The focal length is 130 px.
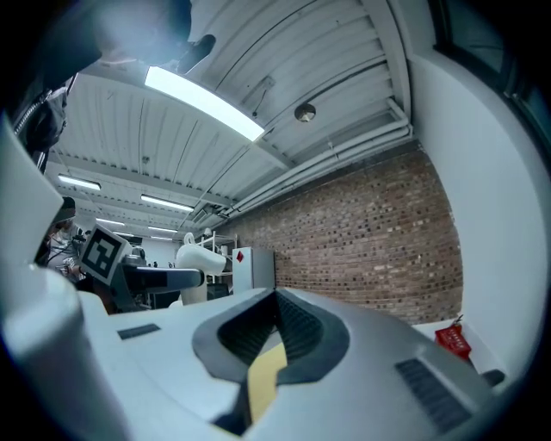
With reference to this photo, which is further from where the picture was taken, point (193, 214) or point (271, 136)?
point (193, 214)

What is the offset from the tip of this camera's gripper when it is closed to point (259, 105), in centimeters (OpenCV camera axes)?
(-18.2, -130.6, 102.1)

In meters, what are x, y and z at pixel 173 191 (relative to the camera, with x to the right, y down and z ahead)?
(-2.072, -0.594, 2.170)

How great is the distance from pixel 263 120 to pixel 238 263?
2018mm

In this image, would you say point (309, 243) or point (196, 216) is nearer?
point (309, 243)

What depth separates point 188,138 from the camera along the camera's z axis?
1.365 m

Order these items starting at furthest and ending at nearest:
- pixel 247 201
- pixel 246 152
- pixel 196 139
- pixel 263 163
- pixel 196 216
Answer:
pixel 196 216, pixel 247 201, pixel 263 163, pixel 246 152, pixel 196 139

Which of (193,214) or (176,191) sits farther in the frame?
(193,214)

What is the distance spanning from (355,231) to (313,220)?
617 millimetres

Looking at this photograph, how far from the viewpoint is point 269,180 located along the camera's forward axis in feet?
8.109

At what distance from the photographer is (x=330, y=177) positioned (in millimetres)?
1817

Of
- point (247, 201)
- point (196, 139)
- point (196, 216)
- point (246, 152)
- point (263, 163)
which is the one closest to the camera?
point (196, 139)

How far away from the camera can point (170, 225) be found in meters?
4.138

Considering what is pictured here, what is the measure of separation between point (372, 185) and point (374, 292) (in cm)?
129.6

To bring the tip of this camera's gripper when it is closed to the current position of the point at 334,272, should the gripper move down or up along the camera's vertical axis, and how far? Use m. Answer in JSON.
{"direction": "down", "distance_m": 0.615}

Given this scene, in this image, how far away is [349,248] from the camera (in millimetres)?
1489

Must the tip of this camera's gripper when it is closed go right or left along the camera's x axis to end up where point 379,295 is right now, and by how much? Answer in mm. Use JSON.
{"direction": "right", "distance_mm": 1174}

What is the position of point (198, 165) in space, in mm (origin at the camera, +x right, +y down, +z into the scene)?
(-1329, -939, 1910)

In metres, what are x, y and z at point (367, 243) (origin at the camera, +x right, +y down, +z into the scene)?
(1.072, 0.262, 1.358)

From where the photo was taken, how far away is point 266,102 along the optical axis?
1106mm

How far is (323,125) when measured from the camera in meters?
1.398

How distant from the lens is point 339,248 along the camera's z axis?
1.568 m

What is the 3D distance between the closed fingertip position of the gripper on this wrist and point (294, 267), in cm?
199.4

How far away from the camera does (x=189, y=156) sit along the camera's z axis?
167.3 cm

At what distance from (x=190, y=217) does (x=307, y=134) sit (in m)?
4.017

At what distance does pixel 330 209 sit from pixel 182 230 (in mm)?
5071

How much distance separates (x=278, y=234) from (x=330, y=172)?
1.334m
